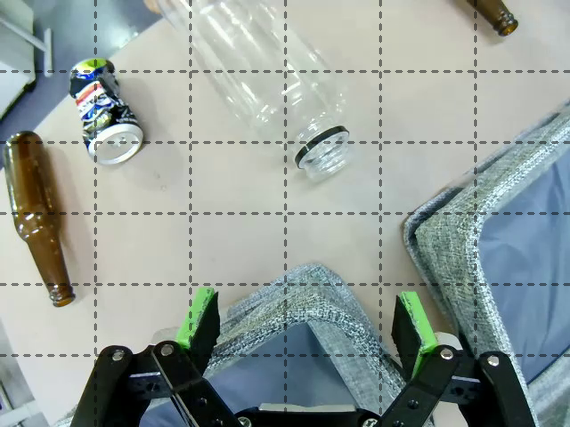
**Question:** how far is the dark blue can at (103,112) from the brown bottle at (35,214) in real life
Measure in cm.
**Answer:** 12.0cm.

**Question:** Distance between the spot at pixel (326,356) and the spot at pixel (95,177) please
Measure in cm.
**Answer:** 27.2cm.

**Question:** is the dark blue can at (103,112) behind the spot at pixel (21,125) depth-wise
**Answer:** No.

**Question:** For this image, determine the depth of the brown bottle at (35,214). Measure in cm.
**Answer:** 24.6cm.

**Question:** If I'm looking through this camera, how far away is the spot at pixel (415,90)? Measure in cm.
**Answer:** 24.5cm.

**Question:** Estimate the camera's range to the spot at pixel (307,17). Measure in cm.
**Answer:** 26.7cm.

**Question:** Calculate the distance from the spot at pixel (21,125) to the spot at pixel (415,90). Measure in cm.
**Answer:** 235.5cm.

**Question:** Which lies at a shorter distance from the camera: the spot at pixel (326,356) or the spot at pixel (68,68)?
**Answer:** The spot at pixel (326,356).

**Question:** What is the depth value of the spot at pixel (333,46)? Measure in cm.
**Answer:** 26.0cm.

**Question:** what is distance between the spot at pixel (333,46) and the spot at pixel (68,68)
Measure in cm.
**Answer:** 205.1cm.

